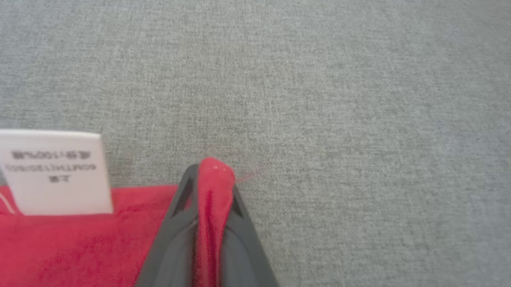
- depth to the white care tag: 77 millimetres.
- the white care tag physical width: 27 millimetres.
